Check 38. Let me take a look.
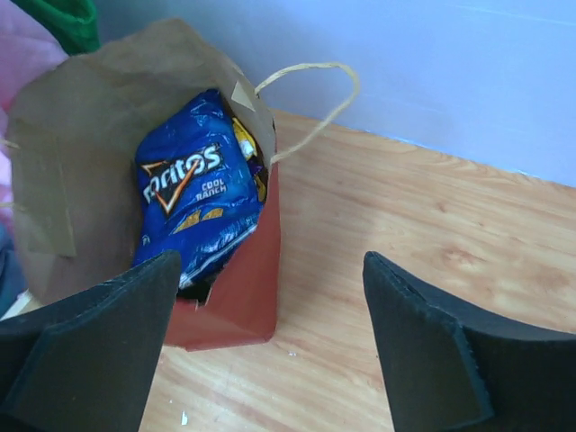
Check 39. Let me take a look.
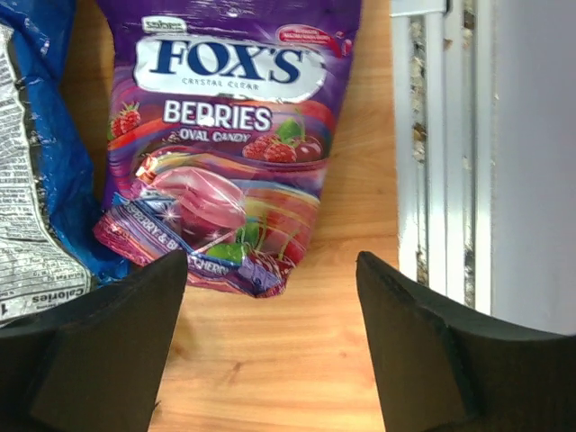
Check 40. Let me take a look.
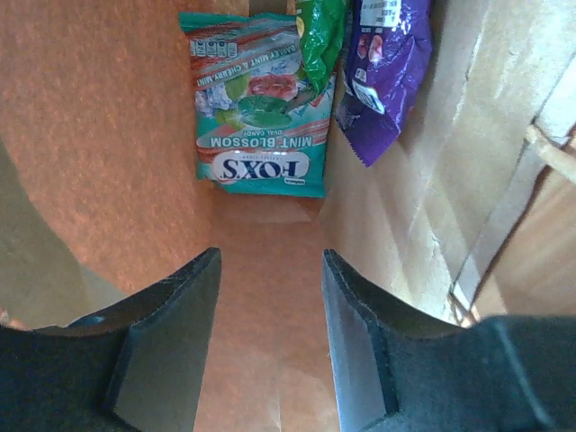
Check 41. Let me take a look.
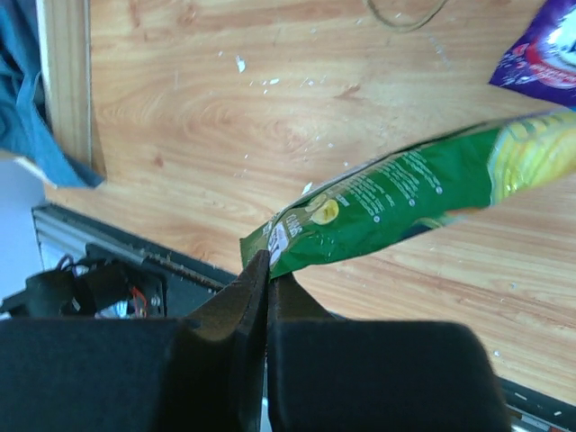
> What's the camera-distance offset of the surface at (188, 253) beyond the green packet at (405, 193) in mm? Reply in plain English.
313 mm farther.
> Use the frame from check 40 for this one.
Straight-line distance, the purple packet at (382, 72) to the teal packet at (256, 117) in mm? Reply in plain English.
I get 180 mm.
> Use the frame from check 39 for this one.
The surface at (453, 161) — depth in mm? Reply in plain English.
I'd say 197 mm.
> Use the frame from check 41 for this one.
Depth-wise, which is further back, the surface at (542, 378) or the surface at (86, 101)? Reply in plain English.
The surface at (86, 101) sits farther back.
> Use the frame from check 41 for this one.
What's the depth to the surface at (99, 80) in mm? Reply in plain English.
It's 465 mm away.
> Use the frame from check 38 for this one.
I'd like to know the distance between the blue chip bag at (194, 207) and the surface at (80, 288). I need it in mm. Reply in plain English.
About 141 mm.
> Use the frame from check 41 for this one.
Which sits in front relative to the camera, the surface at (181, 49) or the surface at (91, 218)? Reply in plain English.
The surface at (181, 49) is closer.
